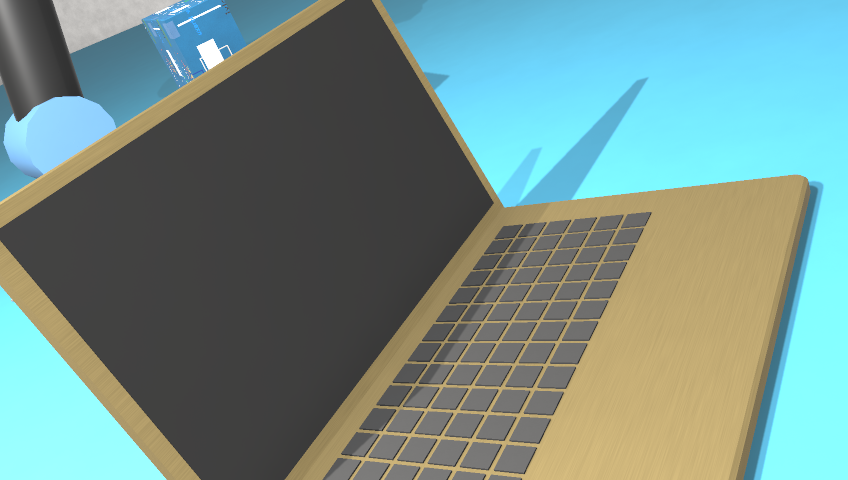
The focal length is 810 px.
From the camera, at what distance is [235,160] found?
0.444 meters

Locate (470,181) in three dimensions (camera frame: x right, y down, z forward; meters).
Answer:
(0.034, -0.043, 0.597)

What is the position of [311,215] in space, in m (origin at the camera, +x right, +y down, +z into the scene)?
(-0.066, -0.014, 0.475)

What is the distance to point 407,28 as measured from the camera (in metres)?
1.436

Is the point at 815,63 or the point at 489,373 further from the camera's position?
the point at 815,63

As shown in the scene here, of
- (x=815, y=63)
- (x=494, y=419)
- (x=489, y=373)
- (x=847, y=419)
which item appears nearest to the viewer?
(x=847, y=419)

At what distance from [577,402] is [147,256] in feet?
0.724

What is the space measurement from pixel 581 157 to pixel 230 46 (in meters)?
0.350

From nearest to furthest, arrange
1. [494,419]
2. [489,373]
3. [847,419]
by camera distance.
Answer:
1. [847,419]
2. [494,419]
3. [489,373]

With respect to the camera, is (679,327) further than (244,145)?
No

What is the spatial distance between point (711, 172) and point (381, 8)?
10.16 inches

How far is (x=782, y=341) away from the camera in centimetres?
39.6

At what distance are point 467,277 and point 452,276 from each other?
1.5 cm

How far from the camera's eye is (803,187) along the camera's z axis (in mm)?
484

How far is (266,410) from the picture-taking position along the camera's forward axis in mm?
421

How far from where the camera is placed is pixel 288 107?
48.1cm

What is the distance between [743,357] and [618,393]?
0.197ft

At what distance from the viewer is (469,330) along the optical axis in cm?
48.8

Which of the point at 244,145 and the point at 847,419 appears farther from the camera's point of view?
the point at 244,145

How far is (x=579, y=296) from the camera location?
47.4 centimetres

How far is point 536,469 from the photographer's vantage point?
368mm

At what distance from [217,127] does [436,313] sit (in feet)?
0.596

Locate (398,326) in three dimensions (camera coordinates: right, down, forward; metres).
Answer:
(-0.016, 0.054, 0.507)
